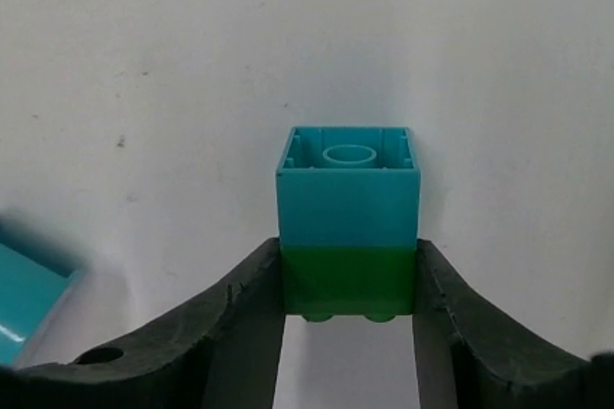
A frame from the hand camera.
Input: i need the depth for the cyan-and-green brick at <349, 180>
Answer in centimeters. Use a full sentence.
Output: The range from the camera to the cyan-and-green brick at <349, 180> is 12.6 centimeters.
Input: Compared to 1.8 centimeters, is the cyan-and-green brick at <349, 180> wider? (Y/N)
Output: Y
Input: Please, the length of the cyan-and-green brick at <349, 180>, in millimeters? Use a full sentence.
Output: The physical length of the cyan-and-green brick at <349, 180> comes to roughly 48 millimeters.
